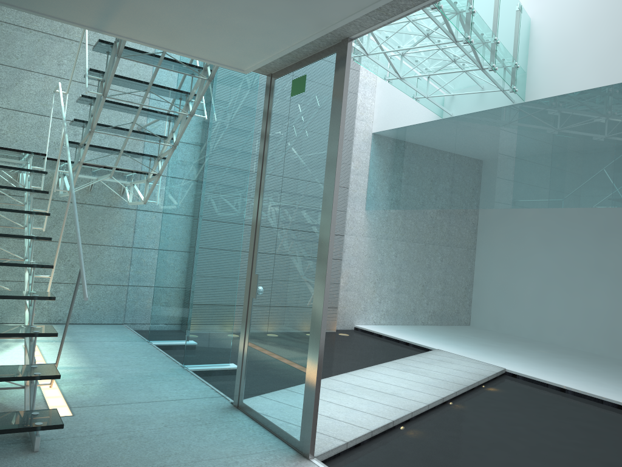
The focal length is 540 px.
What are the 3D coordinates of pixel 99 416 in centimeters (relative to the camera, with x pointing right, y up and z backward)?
(-112, -107, -286)

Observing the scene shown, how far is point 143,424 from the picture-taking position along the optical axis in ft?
9.19

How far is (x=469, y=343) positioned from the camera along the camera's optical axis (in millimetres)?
6631

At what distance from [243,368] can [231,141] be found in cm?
154

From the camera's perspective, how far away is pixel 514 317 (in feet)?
25.8

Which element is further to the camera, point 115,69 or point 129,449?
point 115,69

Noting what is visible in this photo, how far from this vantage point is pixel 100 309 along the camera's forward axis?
554 centimetres

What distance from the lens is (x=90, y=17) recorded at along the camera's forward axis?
2611mm

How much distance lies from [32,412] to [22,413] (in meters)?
0.04

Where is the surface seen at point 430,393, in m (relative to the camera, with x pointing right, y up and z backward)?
(0.89, -1.33, -4.02)

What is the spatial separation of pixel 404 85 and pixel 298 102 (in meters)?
2.76

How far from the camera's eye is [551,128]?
16.8ft

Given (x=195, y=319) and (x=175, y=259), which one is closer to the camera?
(x=195, y=319)

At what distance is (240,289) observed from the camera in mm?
3390

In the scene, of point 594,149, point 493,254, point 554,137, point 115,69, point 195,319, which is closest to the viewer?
point 115,69

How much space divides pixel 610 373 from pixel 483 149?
2648mm

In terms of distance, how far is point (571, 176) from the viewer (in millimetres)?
4903

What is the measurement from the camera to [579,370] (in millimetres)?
5567

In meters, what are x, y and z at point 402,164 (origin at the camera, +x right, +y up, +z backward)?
(1.17, 0.64, -6.86)

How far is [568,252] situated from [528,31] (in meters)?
3.27

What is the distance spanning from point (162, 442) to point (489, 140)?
452cm

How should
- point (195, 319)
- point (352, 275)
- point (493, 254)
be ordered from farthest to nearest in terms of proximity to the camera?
point (493, 254)
point (352, 275)
point (195, 319)
